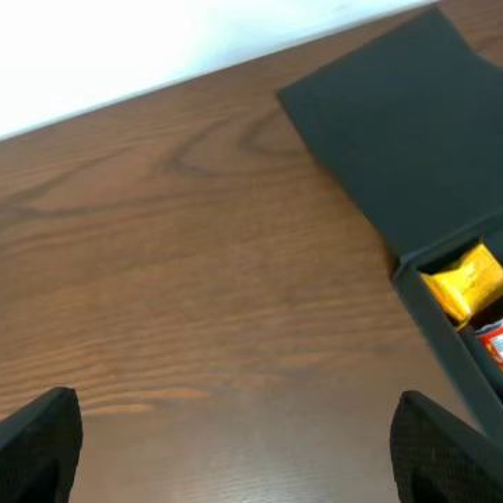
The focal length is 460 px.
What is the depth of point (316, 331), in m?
0.439
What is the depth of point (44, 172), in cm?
54.9
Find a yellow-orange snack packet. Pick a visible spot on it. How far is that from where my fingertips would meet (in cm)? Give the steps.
Where the fingertips would meet: at (227, 412), depth ≈ 9.5 cm
Yellow-orange snack packet: at (475, 281), depth ≈ 39.2 cm
Forward = object depth − fingertip depth = 39.2 − 9.5 = 29.7 cm
Right of the fingertips ≈ 21.2 cm
Down from the fingertips ≈ -0.8 cm
Straight-line distance = √(forward² + right² + down²) = √(29.7² + 21.2² + (-0.8)²) = 36.5 cm
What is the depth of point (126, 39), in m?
0.499
